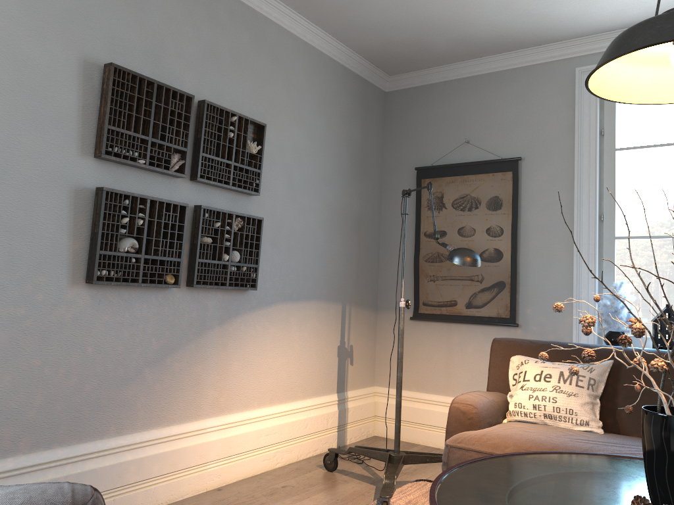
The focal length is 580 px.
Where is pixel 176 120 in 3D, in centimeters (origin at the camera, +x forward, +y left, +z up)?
(280, 77, 62)

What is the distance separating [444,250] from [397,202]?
563 millimetres

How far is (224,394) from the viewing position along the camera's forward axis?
314cm

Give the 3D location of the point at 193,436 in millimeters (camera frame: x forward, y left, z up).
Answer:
(2935, 723, -947)

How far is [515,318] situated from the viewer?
151 inches

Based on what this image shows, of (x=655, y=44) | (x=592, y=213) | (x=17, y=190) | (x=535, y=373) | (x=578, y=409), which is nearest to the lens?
(x=655, y=44)

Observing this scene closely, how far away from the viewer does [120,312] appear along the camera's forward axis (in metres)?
2.62

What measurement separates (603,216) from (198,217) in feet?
8.15

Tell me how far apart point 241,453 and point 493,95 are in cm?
289

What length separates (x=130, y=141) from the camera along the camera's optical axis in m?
2.60

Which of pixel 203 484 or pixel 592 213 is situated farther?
pixel 592 213

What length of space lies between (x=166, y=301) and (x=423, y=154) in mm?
2347

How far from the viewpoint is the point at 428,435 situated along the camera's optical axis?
13.5 feet

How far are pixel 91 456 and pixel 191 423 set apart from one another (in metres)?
0.57

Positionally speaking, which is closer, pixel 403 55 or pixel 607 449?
pixel 607 449

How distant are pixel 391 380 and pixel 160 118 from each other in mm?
2591

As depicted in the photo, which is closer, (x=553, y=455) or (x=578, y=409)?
(x=553, y=455)

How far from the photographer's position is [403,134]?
4.50 metres

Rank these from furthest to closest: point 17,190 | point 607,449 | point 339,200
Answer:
point 339,200 > point 607,449 > point 17,190

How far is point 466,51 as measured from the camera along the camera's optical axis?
4.01 metres

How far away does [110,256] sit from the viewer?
2527mm

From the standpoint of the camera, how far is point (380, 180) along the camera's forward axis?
4546 millimetres

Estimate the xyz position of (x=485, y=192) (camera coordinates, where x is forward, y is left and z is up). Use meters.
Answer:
(4.04, -1.03, 0.39)
